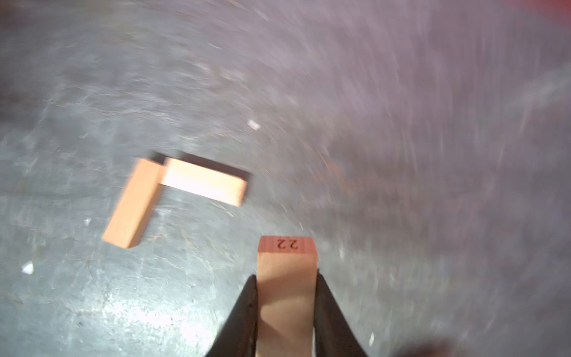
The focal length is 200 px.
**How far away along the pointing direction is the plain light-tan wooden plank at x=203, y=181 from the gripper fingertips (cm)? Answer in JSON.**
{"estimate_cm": 10.6}

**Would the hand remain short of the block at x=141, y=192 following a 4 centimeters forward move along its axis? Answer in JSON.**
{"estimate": true}

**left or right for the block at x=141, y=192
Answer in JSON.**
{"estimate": "left"}

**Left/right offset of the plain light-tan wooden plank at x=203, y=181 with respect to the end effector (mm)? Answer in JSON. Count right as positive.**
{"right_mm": -78}

